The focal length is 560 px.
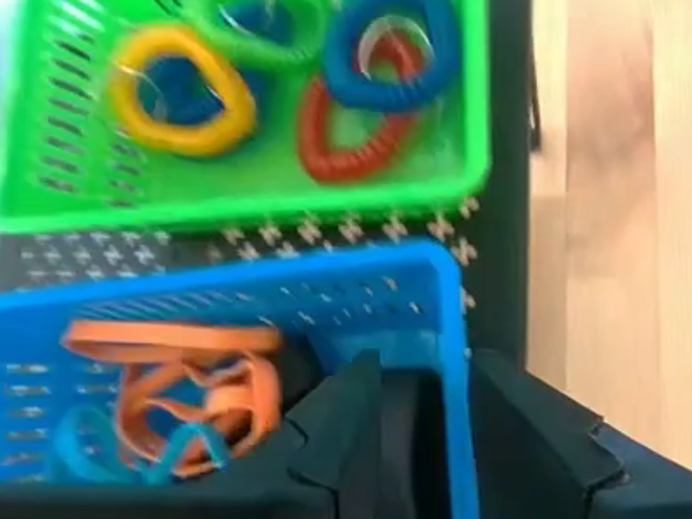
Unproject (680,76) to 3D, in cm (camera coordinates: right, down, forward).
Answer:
(18.9, -10.3, 30.8)

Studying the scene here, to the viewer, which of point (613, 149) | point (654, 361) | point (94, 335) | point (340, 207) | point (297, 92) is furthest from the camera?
point (613, 149)

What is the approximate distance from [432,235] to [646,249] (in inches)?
6.96

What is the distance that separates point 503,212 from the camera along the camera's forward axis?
177mm

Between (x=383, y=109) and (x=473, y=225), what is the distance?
0.047 metres

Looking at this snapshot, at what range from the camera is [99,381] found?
208 millimetres

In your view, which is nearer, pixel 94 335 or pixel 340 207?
pixel 340 207

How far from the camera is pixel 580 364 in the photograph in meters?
0.298

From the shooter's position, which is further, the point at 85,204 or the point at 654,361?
the point at 654,361

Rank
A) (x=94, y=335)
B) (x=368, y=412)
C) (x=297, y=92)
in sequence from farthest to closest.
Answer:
(x=297, y=92), (x=94, y=335), (x=368, y=412)

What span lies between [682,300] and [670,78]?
0.418ft

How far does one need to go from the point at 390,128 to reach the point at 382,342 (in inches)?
2.84

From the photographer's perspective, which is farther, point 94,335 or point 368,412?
point 94,335

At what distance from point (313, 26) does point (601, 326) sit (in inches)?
8.47

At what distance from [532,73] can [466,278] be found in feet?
0.247

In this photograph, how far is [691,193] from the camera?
0.967 ft

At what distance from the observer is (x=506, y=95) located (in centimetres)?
18.5

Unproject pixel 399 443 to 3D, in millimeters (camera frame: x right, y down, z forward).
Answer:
(16, 55, 165)

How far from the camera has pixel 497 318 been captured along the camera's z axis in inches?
6.71

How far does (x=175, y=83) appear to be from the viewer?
0.684ft

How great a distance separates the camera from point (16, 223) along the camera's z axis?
17.4cm

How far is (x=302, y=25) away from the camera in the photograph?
0.205 metres

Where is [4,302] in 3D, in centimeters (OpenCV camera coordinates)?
(-10.7, 1.4, 17.9)
